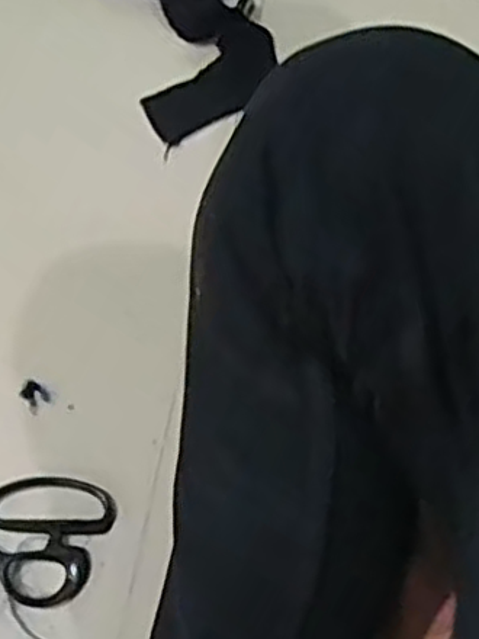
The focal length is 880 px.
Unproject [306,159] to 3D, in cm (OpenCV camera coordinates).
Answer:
(2.5, -5.8, 33.3)

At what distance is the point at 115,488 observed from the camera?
22.52 inches

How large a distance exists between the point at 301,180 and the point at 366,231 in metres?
0.031

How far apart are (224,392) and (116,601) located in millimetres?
226

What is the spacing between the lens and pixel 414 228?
33.2 cm

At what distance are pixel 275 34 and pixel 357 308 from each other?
43.5 centimetres

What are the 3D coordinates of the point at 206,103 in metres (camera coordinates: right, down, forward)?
(-0.024, -0.160, 0.685)

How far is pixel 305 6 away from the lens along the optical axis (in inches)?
28.42

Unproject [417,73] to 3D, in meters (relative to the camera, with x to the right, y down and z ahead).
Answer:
(0.069, -0.095, 0.354)

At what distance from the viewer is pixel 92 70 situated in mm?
712

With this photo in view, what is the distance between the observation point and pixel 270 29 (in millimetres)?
717

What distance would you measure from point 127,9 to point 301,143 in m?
0.436

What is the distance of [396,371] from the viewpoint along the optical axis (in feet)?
1.114

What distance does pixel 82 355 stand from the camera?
1.956 feet

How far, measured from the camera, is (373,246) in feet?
1.092

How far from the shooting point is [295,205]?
0.337m
